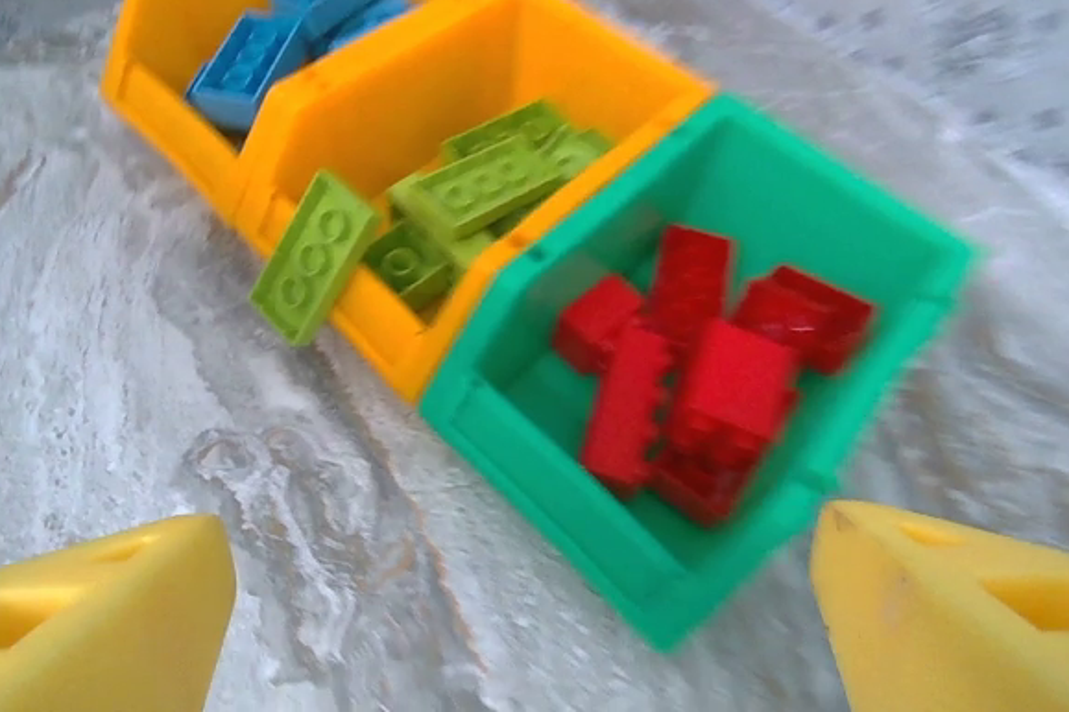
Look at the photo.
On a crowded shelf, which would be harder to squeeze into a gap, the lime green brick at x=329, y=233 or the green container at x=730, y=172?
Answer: the green container
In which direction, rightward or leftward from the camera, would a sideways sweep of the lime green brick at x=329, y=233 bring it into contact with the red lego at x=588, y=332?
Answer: rightward
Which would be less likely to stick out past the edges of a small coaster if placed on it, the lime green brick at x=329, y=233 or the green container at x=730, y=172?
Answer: the lime green brick
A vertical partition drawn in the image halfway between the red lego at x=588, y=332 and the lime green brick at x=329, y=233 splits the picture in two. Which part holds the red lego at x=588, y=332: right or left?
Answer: right
